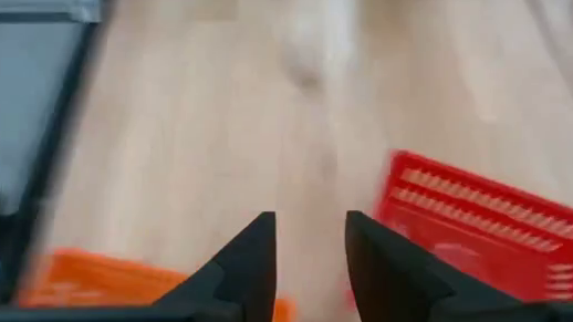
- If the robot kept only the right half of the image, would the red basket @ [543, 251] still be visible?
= yes
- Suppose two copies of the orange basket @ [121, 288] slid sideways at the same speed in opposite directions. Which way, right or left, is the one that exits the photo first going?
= left
